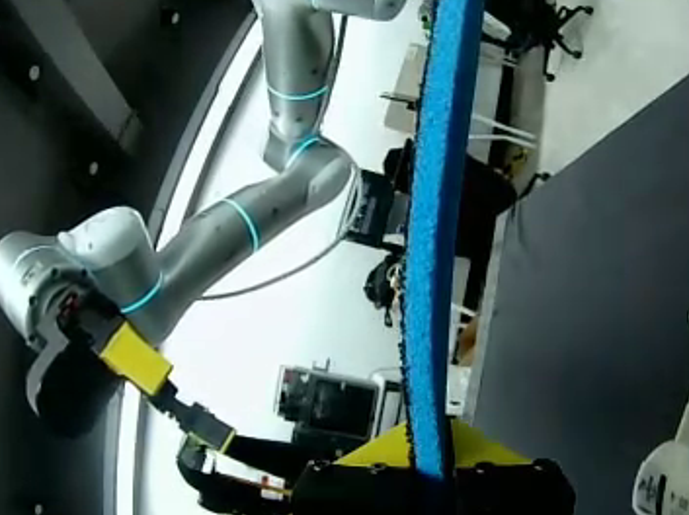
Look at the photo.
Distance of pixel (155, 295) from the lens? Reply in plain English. Maybe 0.48 m.
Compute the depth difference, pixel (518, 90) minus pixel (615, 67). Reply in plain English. Roughly 1.72 m farther from the camera.
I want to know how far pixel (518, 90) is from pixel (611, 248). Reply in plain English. It comes to 3.58 m.
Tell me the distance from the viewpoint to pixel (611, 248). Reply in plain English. About 0.49 m.
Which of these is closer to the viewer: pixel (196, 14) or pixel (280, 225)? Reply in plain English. Pixel (280, 225) is the nearer one.
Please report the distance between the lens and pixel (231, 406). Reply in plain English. 3.00 m, roughly.
